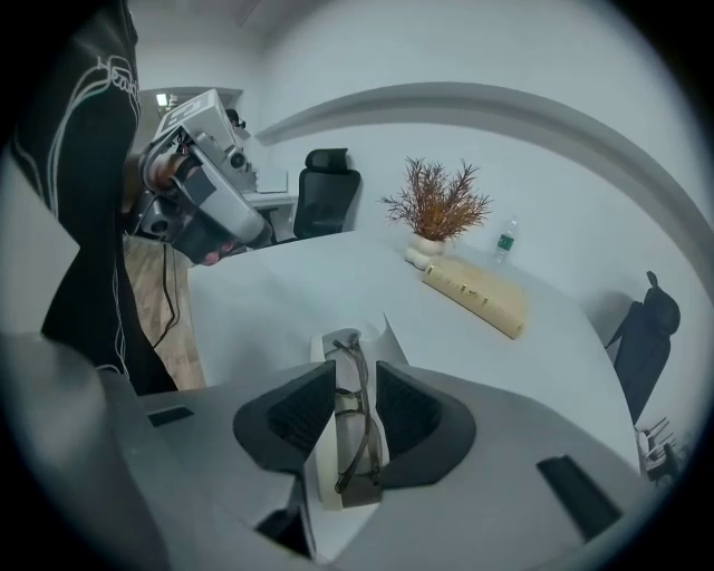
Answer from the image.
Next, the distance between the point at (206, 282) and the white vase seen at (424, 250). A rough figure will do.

Estimated: 0.48 m.

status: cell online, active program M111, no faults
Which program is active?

M111

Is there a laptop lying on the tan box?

No, nothing like that.

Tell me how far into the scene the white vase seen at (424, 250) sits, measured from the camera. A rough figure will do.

0.39 m.

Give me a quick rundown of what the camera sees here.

A gripper is reaching over a white table, with a pair of glasses in a pale case between its jaws. Further back on the table are dried reddish-brown stems in a white vase, a long tan box and a clear bottle. A person in black holding a gripper-like device is on the left, and there are dark office chairs around the room.

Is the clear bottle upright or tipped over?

The bottle is standing upright.

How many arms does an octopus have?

An octopus has eight arms.

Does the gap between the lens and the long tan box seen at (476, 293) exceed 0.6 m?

nope

